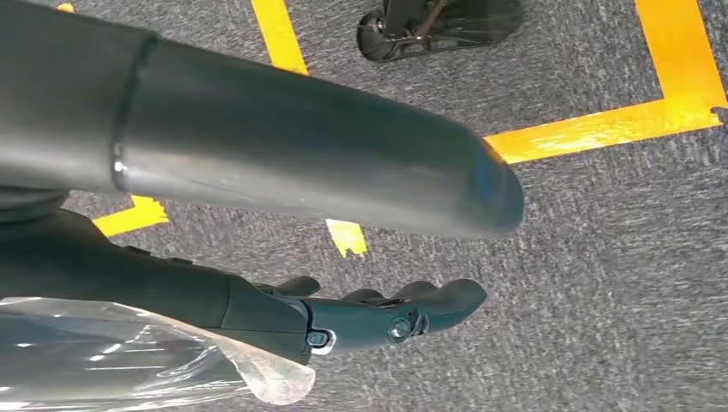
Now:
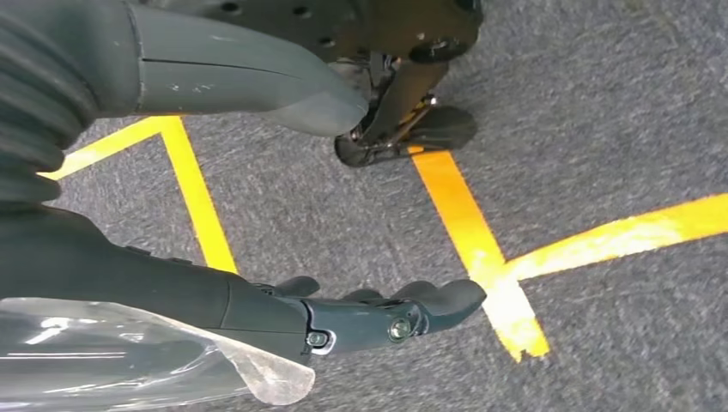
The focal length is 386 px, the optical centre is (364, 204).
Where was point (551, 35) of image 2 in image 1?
out of view
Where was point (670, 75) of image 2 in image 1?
out of view
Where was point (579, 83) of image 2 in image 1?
out of view
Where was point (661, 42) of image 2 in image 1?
out of view
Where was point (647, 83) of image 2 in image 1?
out of view
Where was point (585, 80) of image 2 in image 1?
out of view
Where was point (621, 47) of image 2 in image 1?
out of view
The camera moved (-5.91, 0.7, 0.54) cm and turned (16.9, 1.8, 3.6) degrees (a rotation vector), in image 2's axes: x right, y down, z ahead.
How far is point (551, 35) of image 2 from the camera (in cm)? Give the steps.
Same point in image 1: out of view, so can't triangulate
Depth by eye ≈ 43.2 cm
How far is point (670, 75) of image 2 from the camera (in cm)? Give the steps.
Same point in image 1: out of view, so can't triangulate
Depth by eye ≈ 39.4 cm
